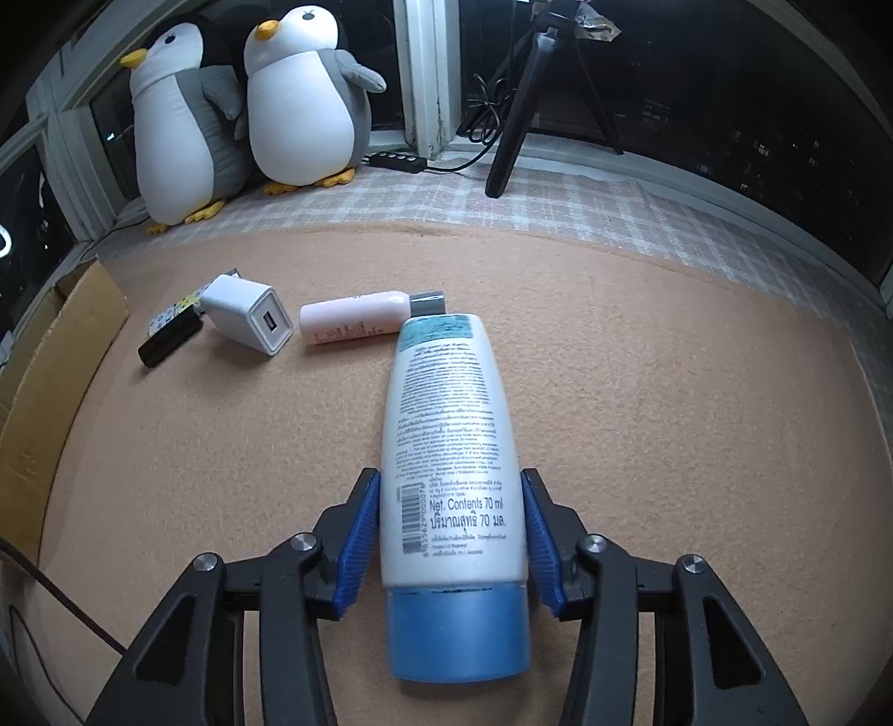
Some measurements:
(1) To grasp the pink tube at pixel (357, 321), what opening width is needed (cm)? A rough figure will do. Write numbers in words.
Solution: Two centimetres
(2) Work out how far the pink tube at pixel (357, 321) is from the camera's viewpoint. (in cm) A rough figure will do. Write numbers in words.
Solution: Sixteen centimetres
(3) Depth-wise, which is further back, the tripod at pixel (518, 106) or the white USB charger at pixel (248, 321)?
Solution: The tripod
(4) Which one is more in the foreground, the black stick at pixel (167, 340) or the white lotion bottle at pixel (449, 424)?
Solution: The white lotion bottle
